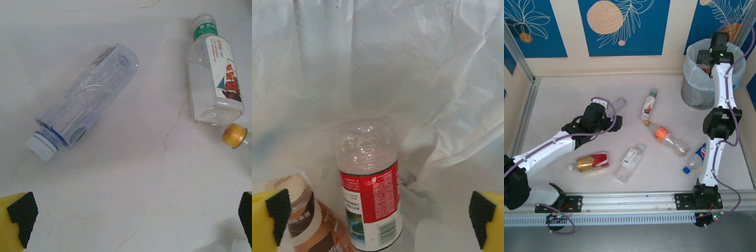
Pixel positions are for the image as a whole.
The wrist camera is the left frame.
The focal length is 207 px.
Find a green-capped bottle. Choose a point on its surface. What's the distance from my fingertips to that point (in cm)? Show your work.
Where the fingertips would meet: at (136, 202), depth ≈ 9.4 cm
Green-capped bottle: at (214, 73), depth ≈ 27.6 cm
Ahead = object depth - fingertip depth = 27.6 - 9.4 = 18.2 cm
Right of the fingertips ≈ 10.8 cm
Down from the fingertips ≈ -10.4 cm
Total distance = √(ahead² + right² + down²) = √(18.2² + 10.8² + (-10.4)²) = 23.6 cm
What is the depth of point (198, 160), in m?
0.29
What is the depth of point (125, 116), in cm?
29.8
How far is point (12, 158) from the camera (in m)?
0.25
